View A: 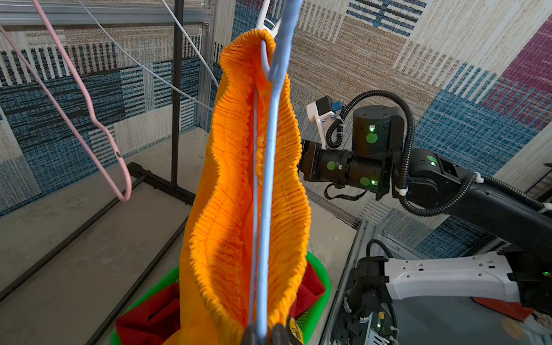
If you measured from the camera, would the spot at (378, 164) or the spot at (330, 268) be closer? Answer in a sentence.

The spot at (378, 164) is nearer.

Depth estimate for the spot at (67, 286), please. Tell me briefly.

Estimated at 436 millimeters.

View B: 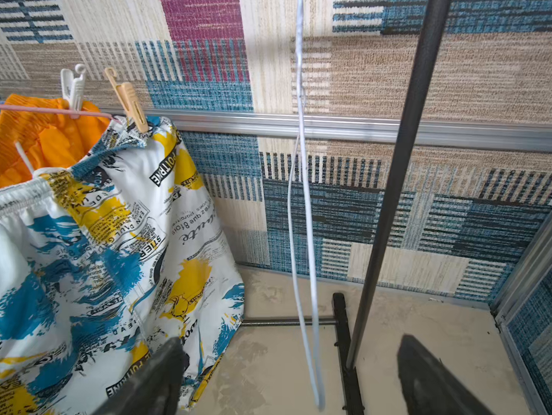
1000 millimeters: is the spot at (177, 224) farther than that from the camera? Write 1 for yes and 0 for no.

0

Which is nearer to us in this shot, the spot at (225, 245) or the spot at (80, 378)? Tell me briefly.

the spot at (80, 378)

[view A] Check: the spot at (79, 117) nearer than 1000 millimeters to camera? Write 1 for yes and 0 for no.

1

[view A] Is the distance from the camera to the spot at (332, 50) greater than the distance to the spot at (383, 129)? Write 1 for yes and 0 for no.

1

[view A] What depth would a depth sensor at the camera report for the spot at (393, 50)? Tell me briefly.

Depth: 600 millimeters.

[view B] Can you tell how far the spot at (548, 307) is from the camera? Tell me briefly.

Maybe 458 millimeters.

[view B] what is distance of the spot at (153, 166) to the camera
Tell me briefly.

385 millimeters from the camera.

